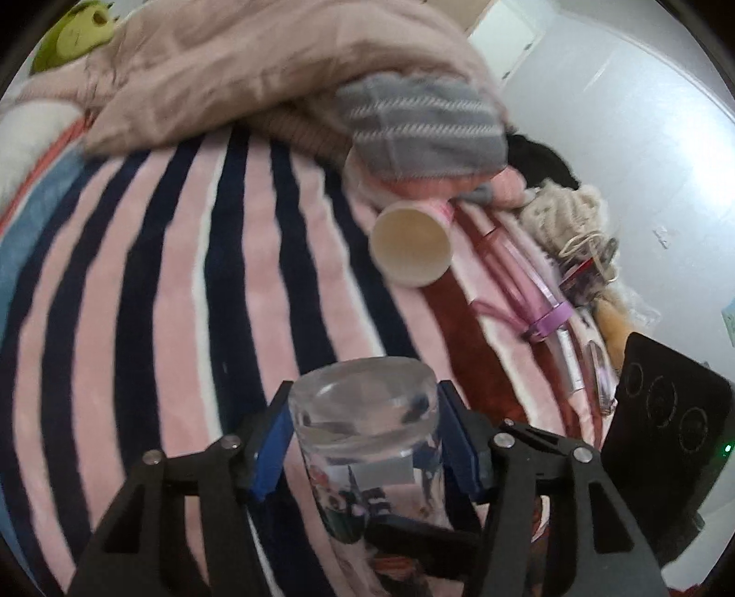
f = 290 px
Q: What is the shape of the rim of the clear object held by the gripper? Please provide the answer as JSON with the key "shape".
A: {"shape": "round"}
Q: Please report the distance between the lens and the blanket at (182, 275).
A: 18.9 centimetres
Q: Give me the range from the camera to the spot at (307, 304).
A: 23.2 centimetres
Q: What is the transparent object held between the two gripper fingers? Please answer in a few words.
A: A clear cup or similar container.
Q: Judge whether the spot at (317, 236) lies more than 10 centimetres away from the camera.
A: yes
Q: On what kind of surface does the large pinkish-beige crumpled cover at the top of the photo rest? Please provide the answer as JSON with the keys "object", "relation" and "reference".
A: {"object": "pinkish-beige crumpled cover", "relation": "on", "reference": "striped fabric"}
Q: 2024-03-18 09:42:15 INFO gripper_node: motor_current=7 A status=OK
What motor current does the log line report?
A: The log line reports a motor current of 7 A.
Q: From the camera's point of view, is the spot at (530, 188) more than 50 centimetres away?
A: yes
